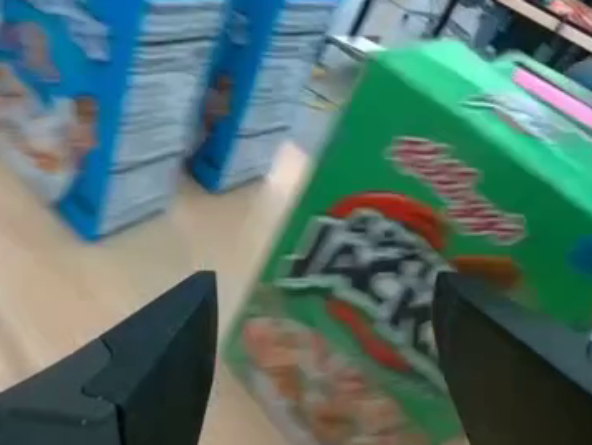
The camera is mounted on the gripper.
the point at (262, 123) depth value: 24.9 cm
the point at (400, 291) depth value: 13.8 cm
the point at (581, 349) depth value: 7.3 cm
